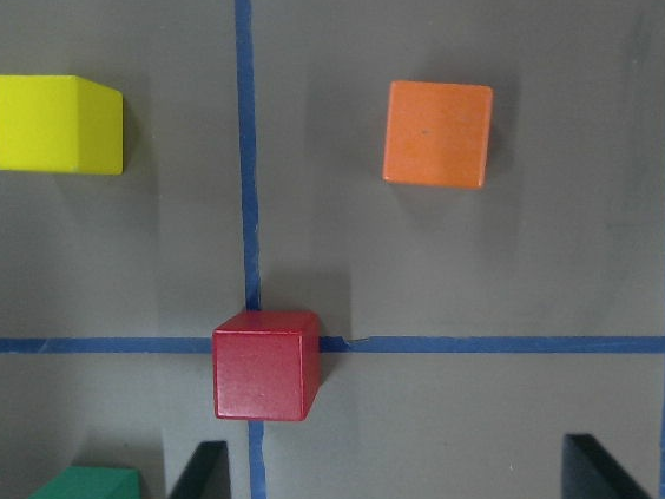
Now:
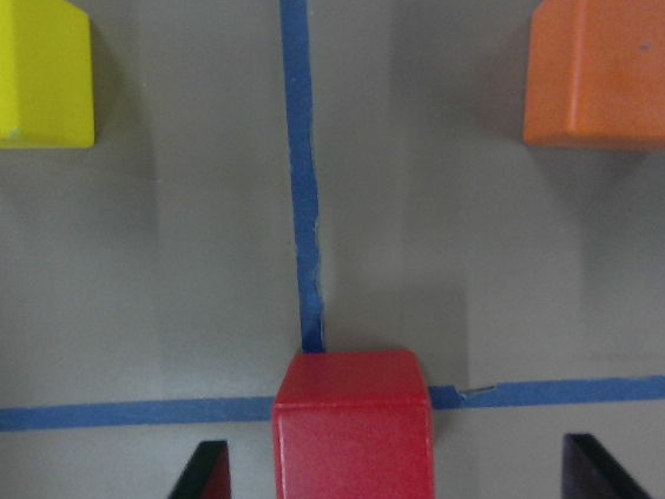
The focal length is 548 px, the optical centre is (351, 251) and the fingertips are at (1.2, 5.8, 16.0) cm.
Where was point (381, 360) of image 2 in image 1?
[293, 315]
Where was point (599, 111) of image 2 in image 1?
[399, 168]
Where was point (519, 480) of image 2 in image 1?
[384, 402]
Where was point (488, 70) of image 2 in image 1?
[365, 134]
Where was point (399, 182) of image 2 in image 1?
[308, 203]
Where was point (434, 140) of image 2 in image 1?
[331, 177]
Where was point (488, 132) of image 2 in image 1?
[364, 173]
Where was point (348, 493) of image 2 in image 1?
[255, 388]
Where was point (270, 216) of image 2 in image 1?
[228, 222]
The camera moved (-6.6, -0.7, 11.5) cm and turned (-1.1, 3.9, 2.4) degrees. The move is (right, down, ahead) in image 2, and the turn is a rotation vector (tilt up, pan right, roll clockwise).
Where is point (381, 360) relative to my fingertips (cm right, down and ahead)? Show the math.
Same point in image 1: (293, 315)
Lens distortion: small
Corrected for the turn = (293, 315) rotated by (1.1, -3.9, -2.4) degrees = (258, 308)
Shift in x = 258 - 381 = -123 px
Pixels from centre = 258 - 351 = -93 px
Depth = (focal length * move right - pixels from centre * move ahead) / shift = (548 * (-6.6) - (-93) * 11.5) / (-123) = (-3616.8 - (-1069.5)) / (-123) = -2547.3 / (-123) = 20.7 cm
Right of the camera = (x - centre x) * depth / focal length = (381 - 351) * 20.7 / 548 = 1.1 cm
Down from the camera = (y - centre y) * depth / focal length = (360 - 251) * 20.7 / 548 = 4.1 cm
Offset = (right, down, depth) - fingertips = (1.1, 4.1, 20.7) - (1.2, 5.8, 16.0) = (-0.1, -1.7, 4.7) cm
Between the fingers? no
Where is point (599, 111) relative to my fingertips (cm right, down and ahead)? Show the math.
Same point in image 1: (399, 168)
Lens distortion: small
Corrected for the turn = (399, 168) rotated by (1.1, -3.9, -2.4) degrees = (358, 156)
Shift in x = 358 - 599 = -241 px
Pixels from centre = 358 - 351 = 7 px
Depth = (focal length * move right - pixels from centre * move ahead) / shift = (548 * (-6.6) - 7 * 11.5) / (-241) = (-3616.8 - 80.5) / (-241) = -3697.3 / (-241) = 15.3 cm
Right of the camera = (x - centre x) * depth / focal length = (599 - 351) * 15.3 / 548 = 6.9 cm
Down from the camera = (y - centre y) * depth / focal length = (111 - 251) * 15.3 / 548 = -3.9 cm
Offset = (right, down, depth) - fingertips = (6.9, -3.9, 15.3) - (1.2, 5.8, 16.0) = (5.7, -9.7, -0.7) cm
Between the fingers? no
